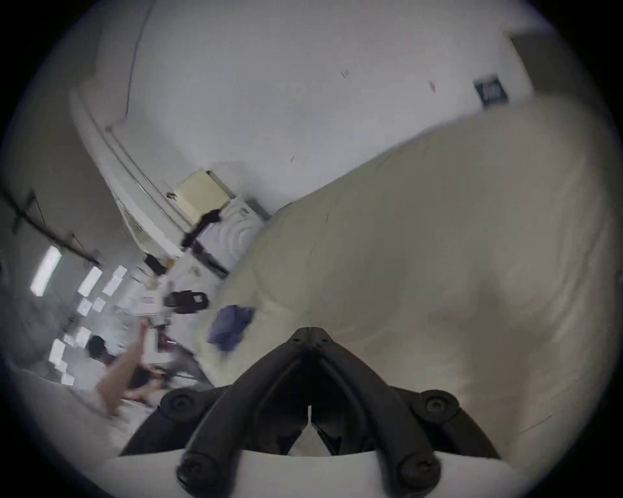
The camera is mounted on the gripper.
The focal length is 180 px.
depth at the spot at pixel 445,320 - 200 mm
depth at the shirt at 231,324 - 541 mm
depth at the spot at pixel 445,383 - 145 mm
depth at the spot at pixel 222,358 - 492 mm
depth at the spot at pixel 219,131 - 1182 mm
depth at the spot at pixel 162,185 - 1677 mm
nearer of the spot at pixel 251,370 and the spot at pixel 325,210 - the spot at pixel 251,370
